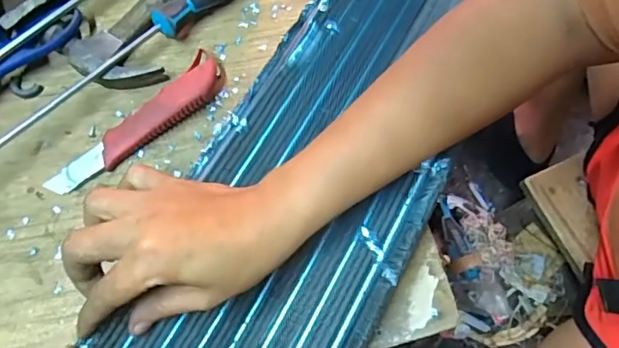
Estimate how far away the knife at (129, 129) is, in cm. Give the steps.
Edges: (66, 195), (220, 62)
Real size parallel to the image plane ~ 16.3 cm
Size in the image = sqrt((220 - 66)**2 + (195 - 62)**2) = 203 px
Focal length ~ 520 px
Distance = focal length * real size / size in the image = 520 * 16.3 / 203 = 41.8 cm
